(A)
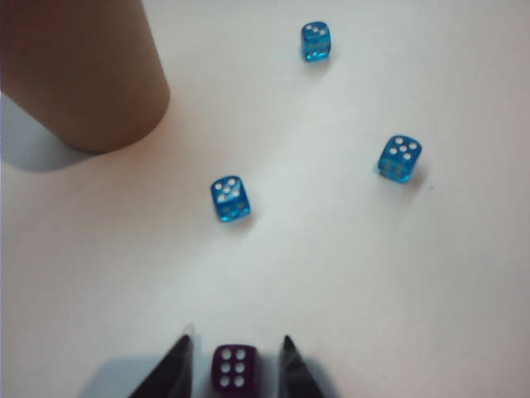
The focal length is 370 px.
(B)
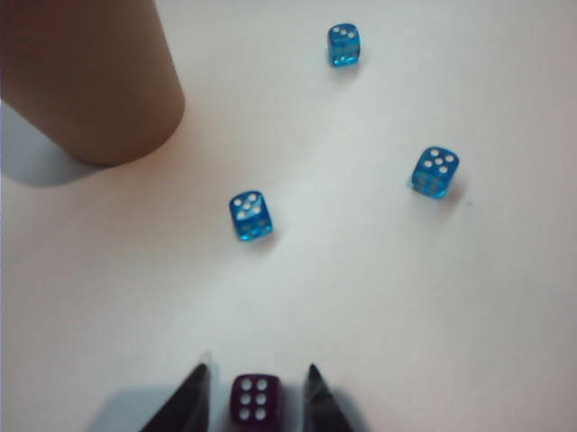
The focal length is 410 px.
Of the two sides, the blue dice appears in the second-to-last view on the right.
